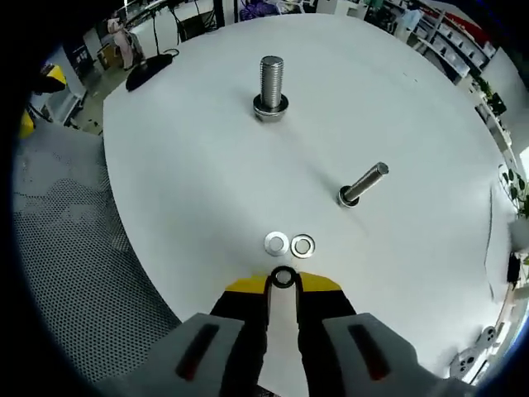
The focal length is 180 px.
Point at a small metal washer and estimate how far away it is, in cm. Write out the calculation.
Pixel: (302, 237)
Edges: (290, 246), (314, 246)
Size in pixels = 314 - 290 = 24 px
Physical size ≈ 1.9 cm
Distance from the camera = focal length · physical size / size in pixels = 180 · 1.9 / 24 = 14.2 cm
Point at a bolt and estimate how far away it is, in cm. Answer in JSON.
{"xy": [270, 103], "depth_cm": 14.7}
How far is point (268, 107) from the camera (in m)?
0.152
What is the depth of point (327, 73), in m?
0.205
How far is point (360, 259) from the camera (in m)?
0.128
